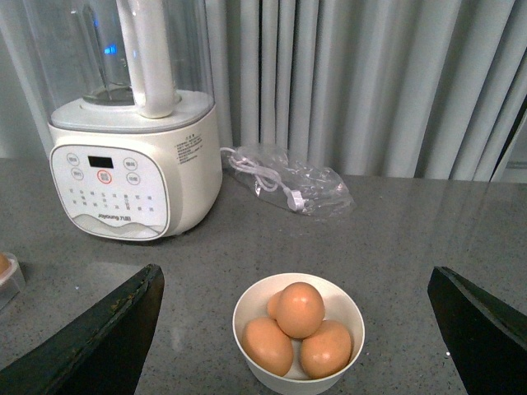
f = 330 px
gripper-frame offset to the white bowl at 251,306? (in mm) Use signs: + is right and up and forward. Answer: (-21, -184, 155)
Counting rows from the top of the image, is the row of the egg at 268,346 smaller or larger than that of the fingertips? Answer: larger
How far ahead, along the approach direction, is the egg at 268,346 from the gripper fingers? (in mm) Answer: 106
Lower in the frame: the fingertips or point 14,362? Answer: point 14,362
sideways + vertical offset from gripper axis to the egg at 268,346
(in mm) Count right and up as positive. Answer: (-5, -179)
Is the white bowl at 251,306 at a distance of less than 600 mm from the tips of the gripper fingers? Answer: yep
